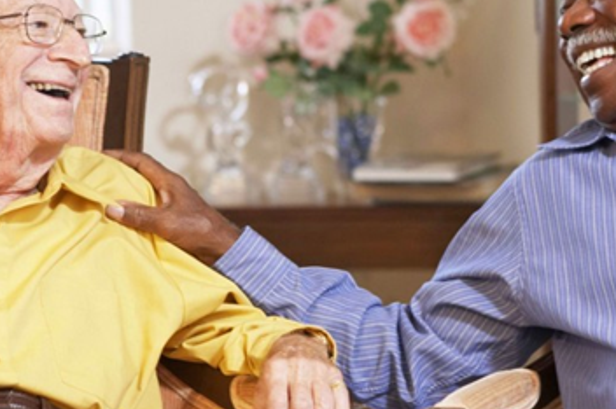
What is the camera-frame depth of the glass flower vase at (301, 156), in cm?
423.0
